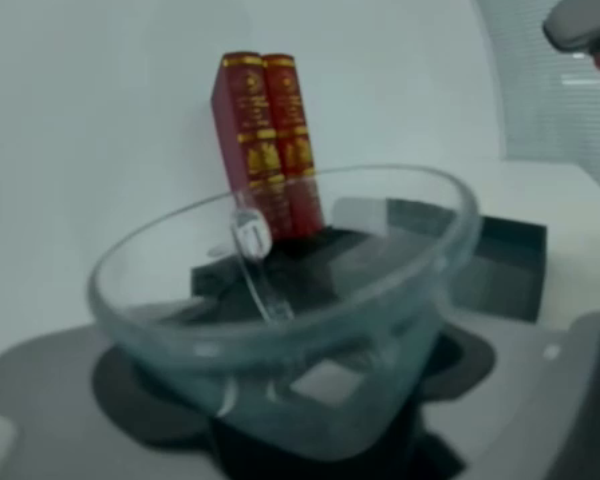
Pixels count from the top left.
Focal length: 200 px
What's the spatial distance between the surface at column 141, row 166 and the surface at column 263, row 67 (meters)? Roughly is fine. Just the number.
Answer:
0.26
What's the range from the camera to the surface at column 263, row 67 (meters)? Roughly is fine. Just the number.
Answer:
0.19
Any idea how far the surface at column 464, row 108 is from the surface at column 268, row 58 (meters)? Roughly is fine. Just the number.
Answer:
0.86
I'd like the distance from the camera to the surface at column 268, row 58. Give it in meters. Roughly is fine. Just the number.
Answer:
0.19
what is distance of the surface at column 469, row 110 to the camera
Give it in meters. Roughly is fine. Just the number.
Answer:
0.56
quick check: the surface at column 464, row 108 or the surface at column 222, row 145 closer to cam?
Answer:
surface at column 222, row 145
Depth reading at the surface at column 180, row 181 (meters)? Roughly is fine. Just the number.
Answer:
0.32
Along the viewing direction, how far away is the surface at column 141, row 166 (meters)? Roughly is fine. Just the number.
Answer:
0.28
